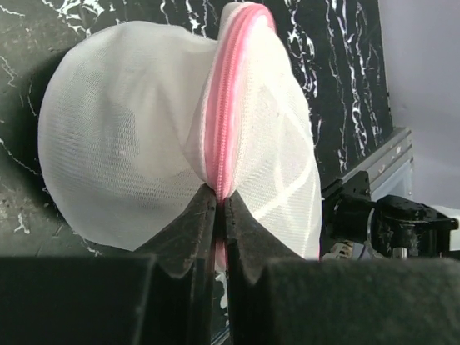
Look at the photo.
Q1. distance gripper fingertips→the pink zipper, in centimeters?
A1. about 3.7 centimetres

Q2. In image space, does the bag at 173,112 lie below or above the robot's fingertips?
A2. above

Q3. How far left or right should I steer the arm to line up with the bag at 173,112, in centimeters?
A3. left: 2.0 centimetres

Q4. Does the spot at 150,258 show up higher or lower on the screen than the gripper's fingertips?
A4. lower

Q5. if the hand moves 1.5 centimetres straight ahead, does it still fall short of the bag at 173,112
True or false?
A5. true

